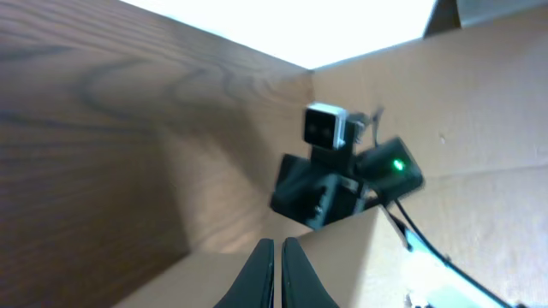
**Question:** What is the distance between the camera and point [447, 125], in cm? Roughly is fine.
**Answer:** 76 cm

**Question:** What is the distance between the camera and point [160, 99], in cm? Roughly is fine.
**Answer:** 34 cm

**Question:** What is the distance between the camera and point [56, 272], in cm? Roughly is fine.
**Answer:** 22 cm

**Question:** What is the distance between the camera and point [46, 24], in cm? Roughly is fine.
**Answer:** 24 cm

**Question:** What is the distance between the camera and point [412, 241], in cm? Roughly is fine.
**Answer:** 37 cm

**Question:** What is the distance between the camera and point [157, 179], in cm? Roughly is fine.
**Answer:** 32 cm

